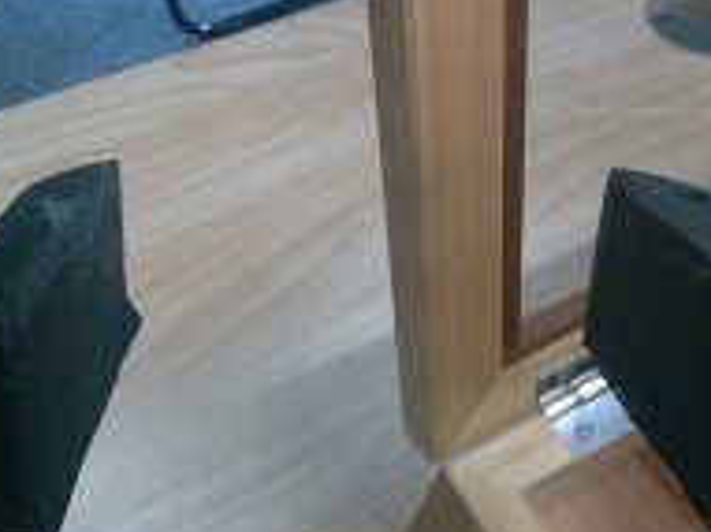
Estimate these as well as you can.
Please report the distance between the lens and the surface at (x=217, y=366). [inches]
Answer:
10.4
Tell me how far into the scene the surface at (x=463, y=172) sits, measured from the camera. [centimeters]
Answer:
14.2
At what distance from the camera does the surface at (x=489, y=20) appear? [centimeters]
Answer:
12.8
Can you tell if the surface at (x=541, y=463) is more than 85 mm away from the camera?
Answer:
Yes
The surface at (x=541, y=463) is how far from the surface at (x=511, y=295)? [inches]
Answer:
1.6
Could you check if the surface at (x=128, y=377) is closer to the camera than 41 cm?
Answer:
Yes
